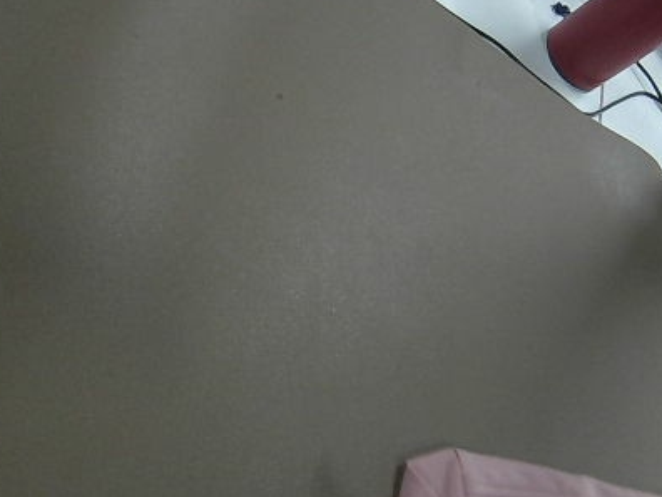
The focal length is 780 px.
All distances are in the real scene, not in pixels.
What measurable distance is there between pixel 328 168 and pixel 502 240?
0.096 metres

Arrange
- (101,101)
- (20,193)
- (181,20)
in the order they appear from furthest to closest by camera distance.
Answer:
(181,20) → (101,101) → (20,193)

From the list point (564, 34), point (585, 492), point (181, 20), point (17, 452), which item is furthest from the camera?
point (564, 34)

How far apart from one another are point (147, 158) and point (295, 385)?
0.313 ft

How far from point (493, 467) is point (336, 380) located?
77 mm

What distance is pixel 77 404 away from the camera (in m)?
0.235

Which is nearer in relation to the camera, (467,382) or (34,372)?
(34,372)

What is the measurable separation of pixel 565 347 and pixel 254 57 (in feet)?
0.628

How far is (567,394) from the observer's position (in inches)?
13.66

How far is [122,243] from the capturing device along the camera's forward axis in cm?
26.1

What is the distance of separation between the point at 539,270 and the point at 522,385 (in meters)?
0.062

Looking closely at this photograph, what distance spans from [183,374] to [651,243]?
28.7 cm

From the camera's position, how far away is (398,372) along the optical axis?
0.989 feet

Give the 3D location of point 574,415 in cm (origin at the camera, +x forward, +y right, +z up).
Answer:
(34.3, 10.9, -7.5)

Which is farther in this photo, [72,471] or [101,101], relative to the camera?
[101,101]

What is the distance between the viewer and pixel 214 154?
0.963ft

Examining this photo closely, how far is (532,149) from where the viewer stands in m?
0.401

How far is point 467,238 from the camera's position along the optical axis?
0.351 m

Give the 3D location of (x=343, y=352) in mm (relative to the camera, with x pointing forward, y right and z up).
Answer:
(291, 5, -39)

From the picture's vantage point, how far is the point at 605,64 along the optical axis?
2.010 feet

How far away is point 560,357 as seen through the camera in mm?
353

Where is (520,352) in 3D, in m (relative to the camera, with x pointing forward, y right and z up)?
(0.340, 0.084, -0.046)

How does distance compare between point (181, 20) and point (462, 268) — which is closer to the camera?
point (181, 20)
